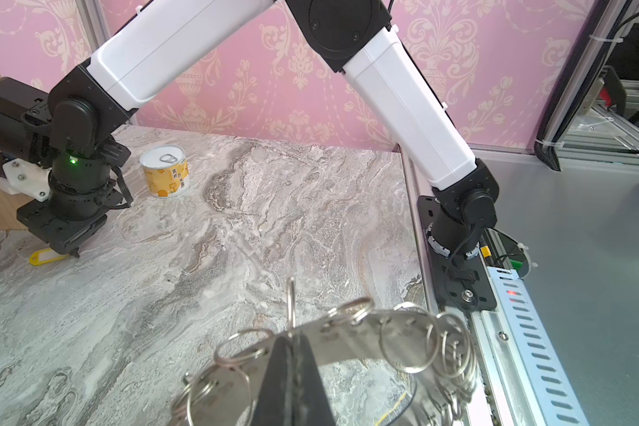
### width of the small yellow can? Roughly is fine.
7 centimeters.

